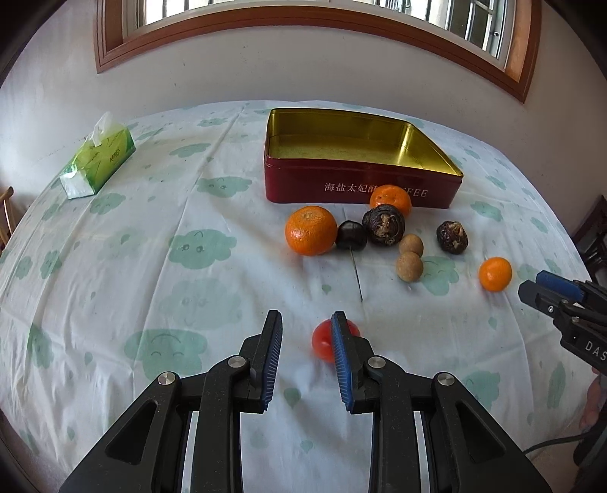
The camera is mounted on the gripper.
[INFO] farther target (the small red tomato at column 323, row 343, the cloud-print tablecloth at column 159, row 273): the cloud-print tablecloth
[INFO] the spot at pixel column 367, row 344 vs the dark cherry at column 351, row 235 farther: the dark cherry at column 351, row 235
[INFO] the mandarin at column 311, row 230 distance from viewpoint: 6.9 inches
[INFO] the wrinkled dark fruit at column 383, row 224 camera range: 7.4 inches
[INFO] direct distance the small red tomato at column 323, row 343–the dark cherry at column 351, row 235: 3.7 inches
